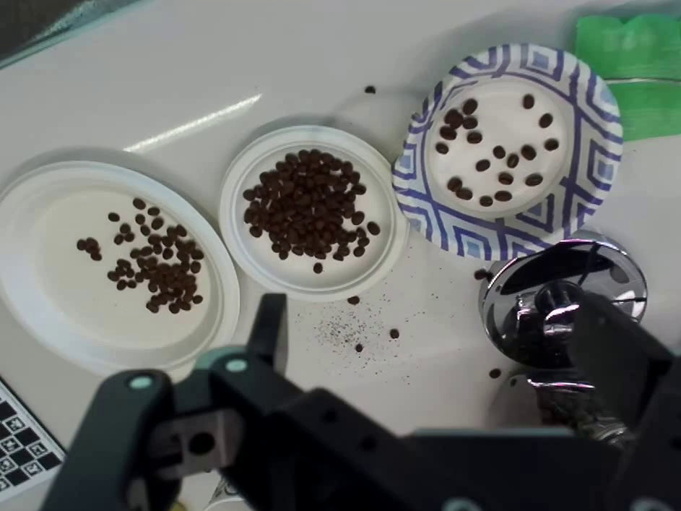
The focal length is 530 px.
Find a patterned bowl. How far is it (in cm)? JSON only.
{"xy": [593, 138], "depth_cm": 35.3}
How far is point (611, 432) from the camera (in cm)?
36.3
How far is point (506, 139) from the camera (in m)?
0.382
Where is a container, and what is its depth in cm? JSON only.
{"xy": [573, 409], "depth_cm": 39.8}
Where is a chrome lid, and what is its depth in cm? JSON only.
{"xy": [615, 263], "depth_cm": 41.1}
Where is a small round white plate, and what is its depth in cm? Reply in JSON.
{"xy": [313, 284], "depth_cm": 45.4}
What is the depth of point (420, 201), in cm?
38.5
